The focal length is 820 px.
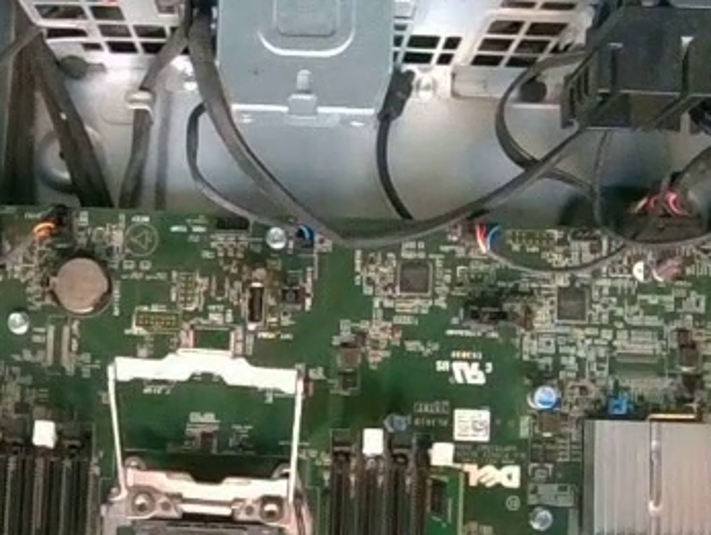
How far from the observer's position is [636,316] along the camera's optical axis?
31.0 centimetres

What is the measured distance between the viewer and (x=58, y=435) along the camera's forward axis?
27.5cm

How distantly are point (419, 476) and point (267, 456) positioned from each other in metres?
0.055

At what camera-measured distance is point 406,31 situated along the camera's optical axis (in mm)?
300

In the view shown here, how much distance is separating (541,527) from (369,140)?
15.9cm

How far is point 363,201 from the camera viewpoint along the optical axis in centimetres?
32.1

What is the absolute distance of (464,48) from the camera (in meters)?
0.313

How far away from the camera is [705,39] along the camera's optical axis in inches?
9.75

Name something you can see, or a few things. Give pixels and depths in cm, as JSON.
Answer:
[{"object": "cpu cover", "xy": [203, 374], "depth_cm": 29.3}]

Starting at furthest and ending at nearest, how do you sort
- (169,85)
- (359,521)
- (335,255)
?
(169,85)
(335,255)
(359,521)

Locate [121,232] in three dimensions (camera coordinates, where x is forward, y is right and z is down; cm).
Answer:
(30.0, -8.7, -1.3)

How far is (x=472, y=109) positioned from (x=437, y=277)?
7.2 cm

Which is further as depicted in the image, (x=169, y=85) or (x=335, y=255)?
(x=169, y=85)

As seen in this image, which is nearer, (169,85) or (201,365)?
(201,365)

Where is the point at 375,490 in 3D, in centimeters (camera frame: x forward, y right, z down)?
(28.6, 0.7, 8.0)

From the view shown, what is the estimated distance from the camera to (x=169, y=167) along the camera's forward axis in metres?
0.321

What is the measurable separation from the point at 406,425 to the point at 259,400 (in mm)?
54

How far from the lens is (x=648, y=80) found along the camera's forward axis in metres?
0.244
